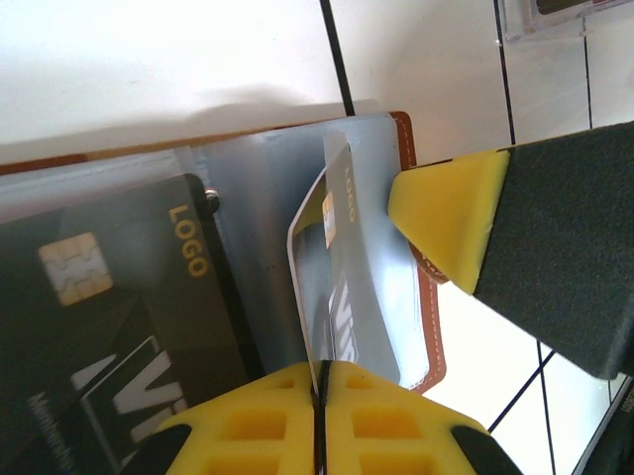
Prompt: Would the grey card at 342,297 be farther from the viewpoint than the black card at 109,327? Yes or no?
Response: Yes

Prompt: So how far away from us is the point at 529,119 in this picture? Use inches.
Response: 8 in

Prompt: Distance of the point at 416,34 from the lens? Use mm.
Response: 140 mm

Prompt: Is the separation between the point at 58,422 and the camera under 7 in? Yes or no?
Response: Yes

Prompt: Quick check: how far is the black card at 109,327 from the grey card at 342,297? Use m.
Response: 0.06 m

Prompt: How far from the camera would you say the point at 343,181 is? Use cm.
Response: 11 cm

